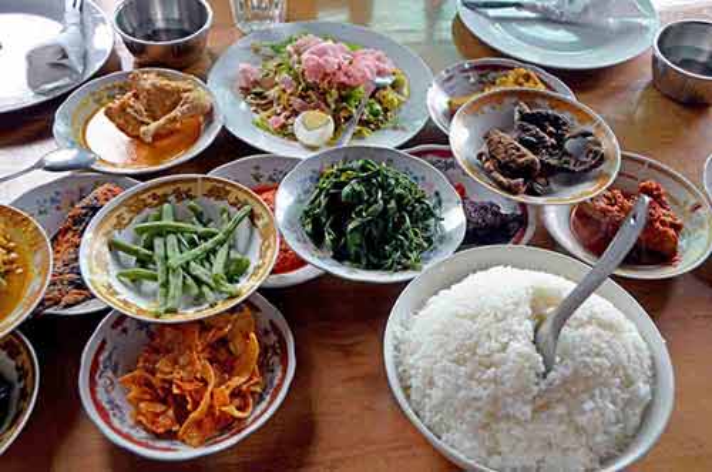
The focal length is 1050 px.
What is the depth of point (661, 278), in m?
0.870
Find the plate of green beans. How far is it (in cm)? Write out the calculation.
Location: (180, 248)
Endpoints: (81, 265), (275, 231)
Span in the image = sqrt((275 - 81)^2 + (265 - 231)^2) = 197 px
Physical span ≈ 15.7 cm
Depth = focal length * physical span / span in the image = 1050 * 15.7 / 197 = 83.7 cm
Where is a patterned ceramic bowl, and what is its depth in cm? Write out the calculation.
Location: (124, 357)
Endpoints: (81, 394), (295, 365)
Span in the image = sqrt((295 - 81)^2 + (394 - 365)^2) = 216 px
Physical span ≈ 16.1 cm
Depth = focal length * physical span / span in the image = 1050 * 16.1 / 216 = 78.3 cm
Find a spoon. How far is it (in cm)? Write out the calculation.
Location: (591, 281)
Endpoints: (540, 352), (650, 198)
Span in the image = sqrt((650 - 540)^2 + (352 - 198)^2) = 189 px
Physical span ≈ 12.9 cm
Depth = focal length * physical span / span in the image = 1050 * 12.9 / 189 = 71.7 cm
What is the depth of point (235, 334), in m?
0.804
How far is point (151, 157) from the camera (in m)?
0.964
